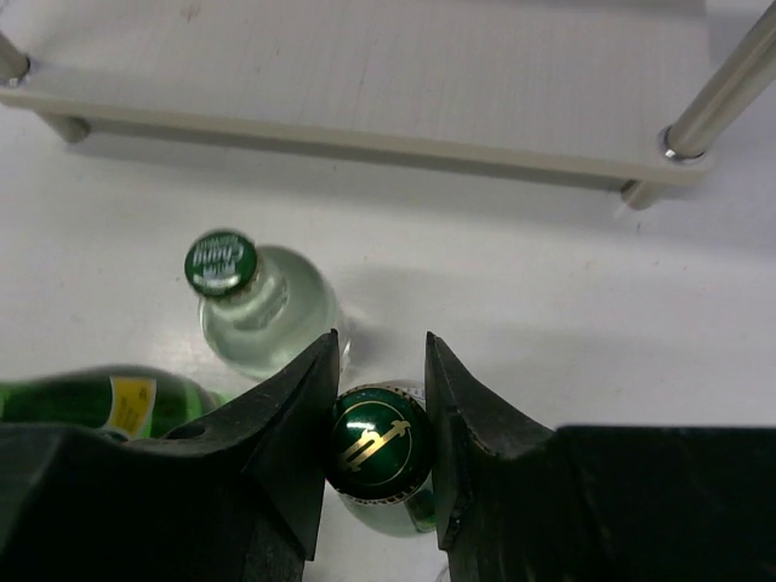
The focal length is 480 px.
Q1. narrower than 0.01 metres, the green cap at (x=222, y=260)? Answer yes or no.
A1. No

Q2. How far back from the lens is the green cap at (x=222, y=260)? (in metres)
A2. Estimated at 0.172 metres.

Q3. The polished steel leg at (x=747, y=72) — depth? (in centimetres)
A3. It's roughly 23.7 centimetres from the lens.

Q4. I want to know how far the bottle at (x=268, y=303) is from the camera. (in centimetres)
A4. It's roughly 19.1 centimetres from the lens.

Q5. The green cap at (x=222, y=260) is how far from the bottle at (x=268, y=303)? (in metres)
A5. I get 0.027 metres.

